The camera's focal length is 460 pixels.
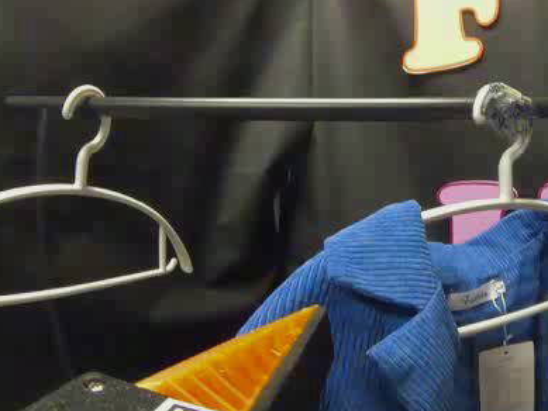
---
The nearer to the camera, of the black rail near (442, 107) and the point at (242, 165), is the black rail near (442, 107).
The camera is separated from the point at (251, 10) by 33.9 inches.
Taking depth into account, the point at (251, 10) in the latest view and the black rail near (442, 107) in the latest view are 28.5 inches apart.
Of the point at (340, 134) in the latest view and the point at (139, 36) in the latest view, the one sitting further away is the point at (340, 134) in the latest view.
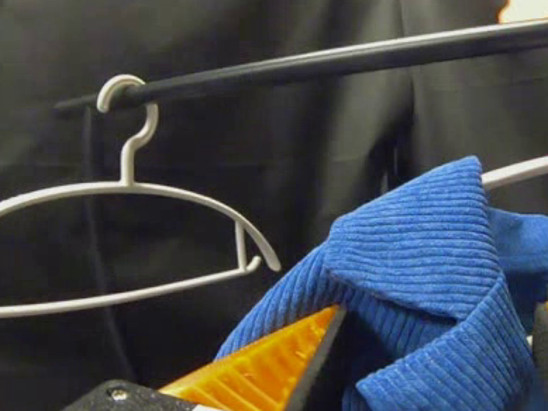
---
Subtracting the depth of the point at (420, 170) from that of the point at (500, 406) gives -28.5 inches.
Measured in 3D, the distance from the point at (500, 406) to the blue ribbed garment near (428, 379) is 0.9 inches.
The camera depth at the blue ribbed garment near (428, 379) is 4.3 inches.
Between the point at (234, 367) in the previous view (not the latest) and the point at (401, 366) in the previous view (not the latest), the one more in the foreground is the point at (234, 367) in the previous view (not the latest).
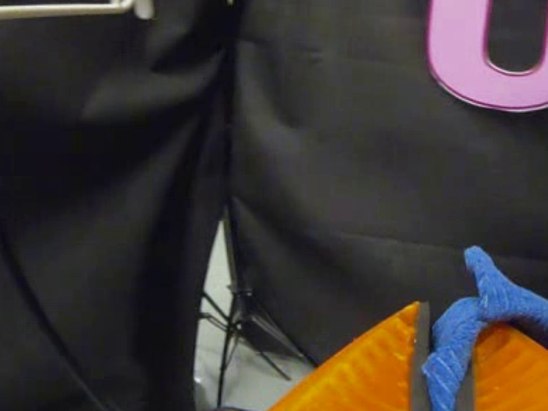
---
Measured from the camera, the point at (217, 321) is 49.8 inches away.
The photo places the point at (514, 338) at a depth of 4.6 inches.
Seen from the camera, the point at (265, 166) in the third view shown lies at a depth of 35.8 inches.
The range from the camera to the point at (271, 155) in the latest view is 35.0 inches.
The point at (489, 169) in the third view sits 27.5 inches from the camera.
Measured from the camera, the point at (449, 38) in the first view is 29.0 inches away.
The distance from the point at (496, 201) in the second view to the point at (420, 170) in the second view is 6.8 inches.
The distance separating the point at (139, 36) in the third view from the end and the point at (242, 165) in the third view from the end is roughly 13.3 inches.
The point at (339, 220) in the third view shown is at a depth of 35.0 inches.
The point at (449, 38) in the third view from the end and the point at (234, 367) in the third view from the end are 31.8 inches apart.
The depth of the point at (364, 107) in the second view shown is 31.8 inches.
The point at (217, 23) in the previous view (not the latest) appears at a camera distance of 27.4 inches.
